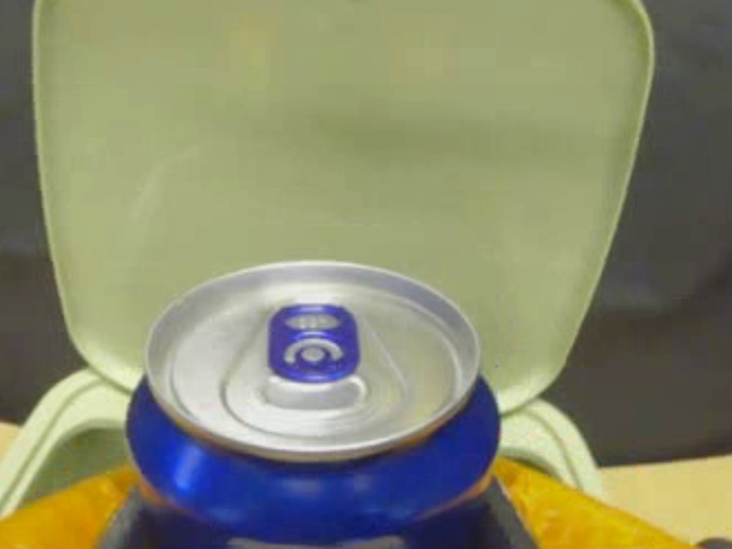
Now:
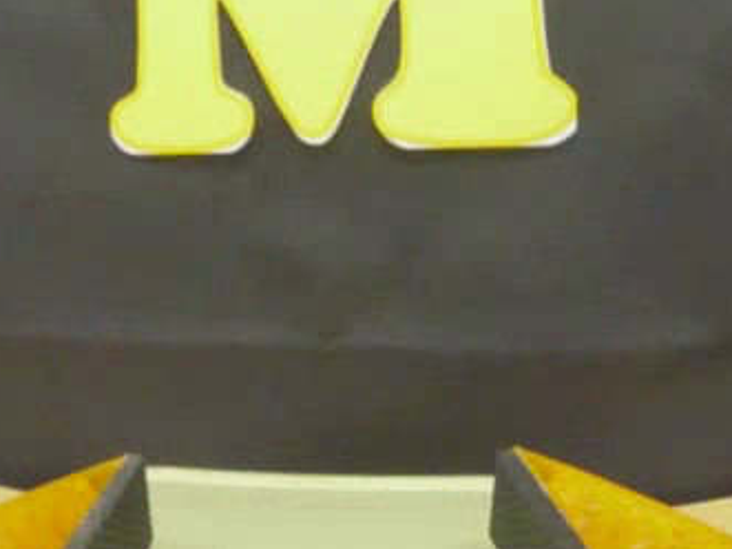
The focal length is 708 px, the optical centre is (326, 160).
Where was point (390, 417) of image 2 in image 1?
hidden
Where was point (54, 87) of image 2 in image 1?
hidden
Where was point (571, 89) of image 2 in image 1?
hidden
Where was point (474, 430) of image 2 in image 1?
hidden
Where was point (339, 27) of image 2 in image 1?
out of view
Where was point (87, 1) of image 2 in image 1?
out of view
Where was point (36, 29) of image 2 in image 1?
out of view
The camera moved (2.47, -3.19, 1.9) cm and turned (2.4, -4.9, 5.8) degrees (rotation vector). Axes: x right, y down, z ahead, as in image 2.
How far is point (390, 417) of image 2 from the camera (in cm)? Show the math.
Match in image 1: hidden, so can't triangulate
Estimated depth ≈ 54.7 cm
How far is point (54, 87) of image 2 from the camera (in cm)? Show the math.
Match in image 1: hidden, so can't triangulate
Estimated depth ≈ 51.6 cm
